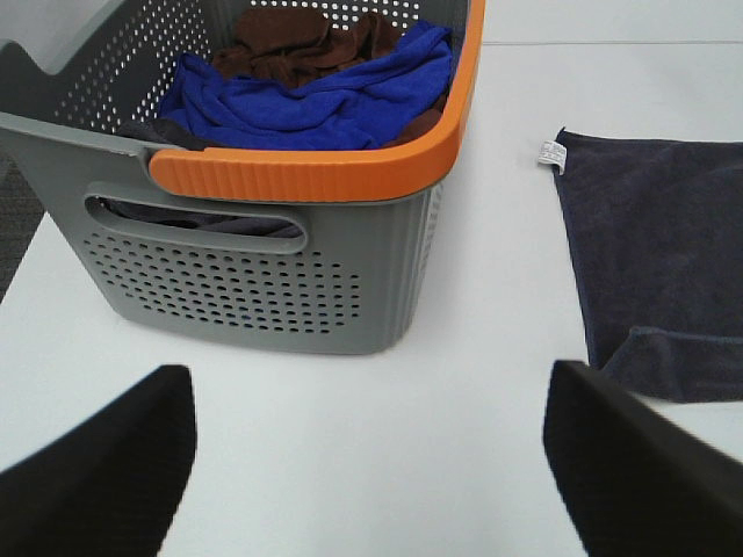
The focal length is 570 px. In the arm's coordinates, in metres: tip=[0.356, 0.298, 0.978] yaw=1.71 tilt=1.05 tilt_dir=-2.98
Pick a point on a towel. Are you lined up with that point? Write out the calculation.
Towel: pixel (656, 273)
Spot straight below the gripper: below the picture
Error right in the picture ~ 0.227 m
Error up in the picture ~ 0.226 m
Picture right, in the arm's axes = (cos(yaw), sin(yaw)) = (cos(1.71), sin(1.71)) = (-0.139, 0.990)
Picture up, in the arm's axes = (-sin(yaw), cos(yaw)) = (-0.990, -0.139)
Move = error right * picture right + error up * picture up = 0.227 * (-0.139, 0.990) + 0.226 * (-0.990, -0.139) = (-0.255, 0.193) m
Target = tip + move = (0.356, 0.298) + (-0.255, 0.193) = (0.101, 0.491) m
Distance to move = sqrt((-0.255)**2 + 0.193**2) = 0.320 m
Lined up (within 0.02 m)? 0.320 >= 0.02, so no
